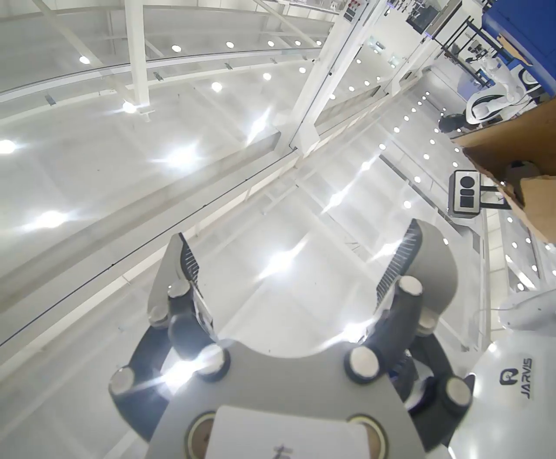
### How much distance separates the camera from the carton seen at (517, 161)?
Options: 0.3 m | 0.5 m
0.3 m

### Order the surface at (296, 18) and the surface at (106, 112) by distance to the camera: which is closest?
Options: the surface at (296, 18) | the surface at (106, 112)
the surface at (106, 112)

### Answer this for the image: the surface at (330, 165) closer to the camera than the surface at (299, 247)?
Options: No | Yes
No

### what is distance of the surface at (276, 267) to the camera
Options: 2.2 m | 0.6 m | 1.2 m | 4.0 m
4.0 m

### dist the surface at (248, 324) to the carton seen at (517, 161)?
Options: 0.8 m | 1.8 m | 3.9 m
3.9 m

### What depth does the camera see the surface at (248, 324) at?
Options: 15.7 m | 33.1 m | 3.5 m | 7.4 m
3.5 m

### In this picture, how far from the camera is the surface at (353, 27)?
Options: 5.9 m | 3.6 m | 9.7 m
3.6 m

